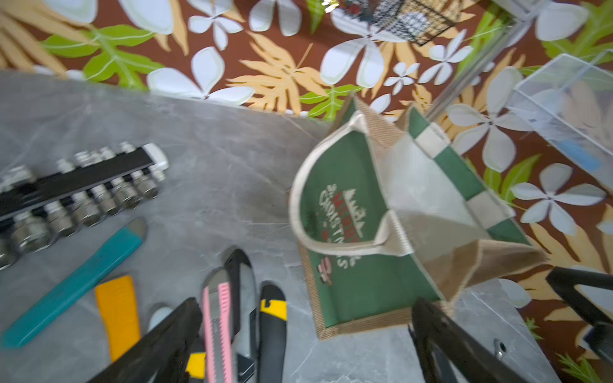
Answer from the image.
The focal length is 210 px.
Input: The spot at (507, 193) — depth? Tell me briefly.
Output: Estimated at 58.6 centimetres.
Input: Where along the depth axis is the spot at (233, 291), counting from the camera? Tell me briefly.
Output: Approximately 30.7 centimetres.
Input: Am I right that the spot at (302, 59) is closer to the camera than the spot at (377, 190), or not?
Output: No
